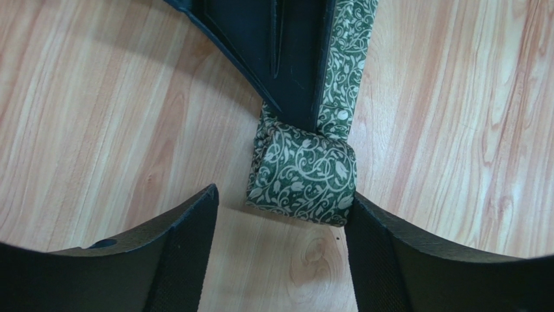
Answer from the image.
distance gripper fingertips→the small roll near (302, 172) (cm)? Reply in plain English. Answer: The distance from the fingertips to the small roll near (302, 172) is 3.3 cm.
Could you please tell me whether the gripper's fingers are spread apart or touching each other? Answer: The fingers are spread apart.
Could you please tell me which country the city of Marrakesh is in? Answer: Morocco
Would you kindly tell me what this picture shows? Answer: Two black gripper fingers are positioned around the end of a dark green item with a pale leafy pattern, which lies with a dark navy or black object on a light wood-grain surface.
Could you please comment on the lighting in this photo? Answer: Somewhat dim and uneven
